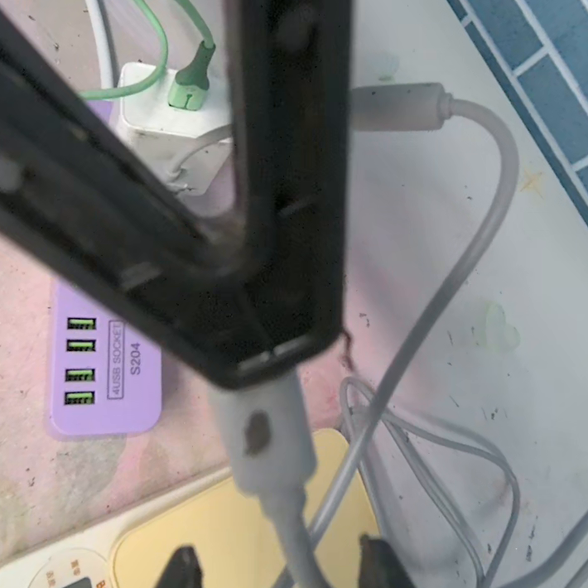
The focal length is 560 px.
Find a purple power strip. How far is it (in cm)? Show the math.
Location: (102, 357)
Endpoints: (50, 358), (160, 360)
Size in pixels = √((160 - 50)² + (360 - 358)²) = 110 px
Real size ≈ 5.0 cm
Depth = focal length × real size / size in pixels = 560 × 5.0 / 110 = 25.5 cm
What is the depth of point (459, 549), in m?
0.344
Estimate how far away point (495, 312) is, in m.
0.422
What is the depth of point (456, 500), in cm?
35.4
